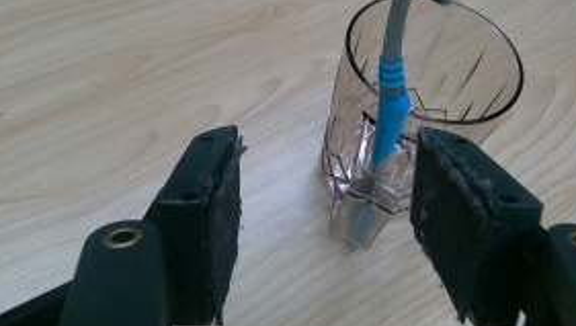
**Question:** Say which is nearer to the lens: the spot at pixel (x=388, y=165) or the spot at pixel (x=208, y=292).
**Answer:** the spot at pixel (x=208, y=292)

**Question:** The spot at pixel (x=449, y=177) — depth in millimetres?
**Answer:** roughly 86 mm

**Question:** Which of the spot at pixel (x=384, y=83) or the spot at pixel (x=490, y=173) is the shorter distance from the camera?
**Answer:** the spot at pixel (x=490, y=173)

**Question:** i need the depth for the spot at pixel (x=126, y=179)
Report lengths in millimetres.
**Answer:** roughly 255 mm

**Question:** From the camera, how far is the spot at pixel (x=113, y=56) in millimetres?
**Answer:** roughly 302 mm

**Question:** Could you work out the distance between the spot at pixel (x=113, y=56) and the spot at pixel (x=490, y=173) in millimetres?
**Answer:** roughly 280 mm

**Question:** Report the point-to-point distance between the spot at pixel (x=384, y=83) and the spot at pixel (x=388, y=165). Report lengths in millimetres.
**Answer:** roughly 41 mm

